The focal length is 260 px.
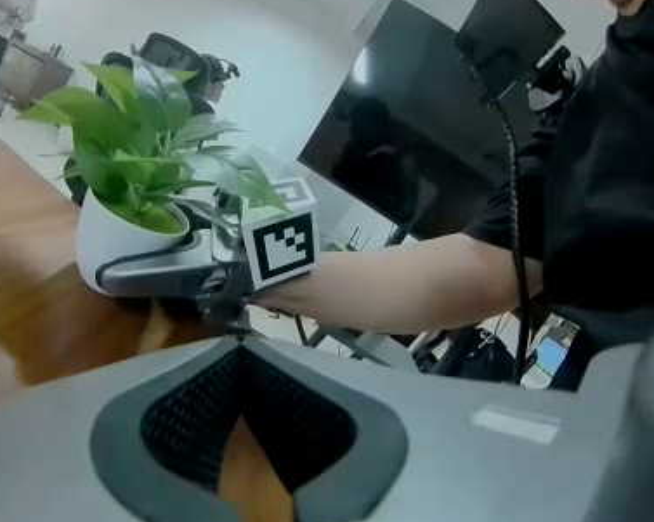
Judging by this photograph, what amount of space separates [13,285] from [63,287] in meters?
0.04

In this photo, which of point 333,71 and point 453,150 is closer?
point 453,150

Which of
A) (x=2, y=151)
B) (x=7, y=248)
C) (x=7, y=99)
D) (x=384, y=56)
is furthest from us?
(x=7, y=99)

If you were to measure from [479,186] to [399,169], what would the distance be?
0.33 m

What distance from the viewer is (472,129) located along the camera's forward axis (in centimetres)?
87.6

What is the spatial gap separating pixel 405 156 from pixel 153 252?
88.8 centimetres

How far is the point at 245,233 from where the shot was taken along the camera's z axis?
182 millimetres

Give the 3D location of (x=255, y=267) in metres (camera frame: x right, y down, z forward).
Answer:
(-0.055, 0.006, 0.204)

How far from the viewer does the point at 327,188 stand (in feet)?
7.55

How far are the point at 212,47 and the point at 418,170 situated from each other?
263.2cm

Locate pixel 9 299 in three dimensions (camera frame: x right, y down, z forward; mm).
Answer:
(-216, 44, 101)

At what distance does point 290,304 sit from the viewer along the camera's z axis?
273 mm

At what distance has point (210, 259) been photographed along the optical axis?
0.19m

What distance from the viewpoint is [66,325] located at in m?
0.13

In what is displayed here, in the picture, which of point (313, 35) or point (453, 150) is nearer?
point (453, 150)

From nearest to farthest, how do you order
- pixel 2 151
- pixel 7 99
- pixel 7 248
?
pixel 7 248 → pixel 2 151 → pixel 7 99

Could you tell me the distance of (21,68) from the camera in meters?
1.00

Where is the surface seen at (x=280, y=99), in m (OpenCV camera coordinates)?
(-0.407, -1.681, 2.396)

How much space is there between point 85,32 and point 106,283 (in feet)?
12.39

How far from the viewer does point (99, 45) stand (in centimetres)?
153.1

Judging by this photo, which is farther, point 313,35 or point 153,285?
point 313,35

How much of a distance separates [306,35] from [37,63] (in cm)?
310.0

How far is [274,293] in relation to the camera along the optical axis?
10.29 inches
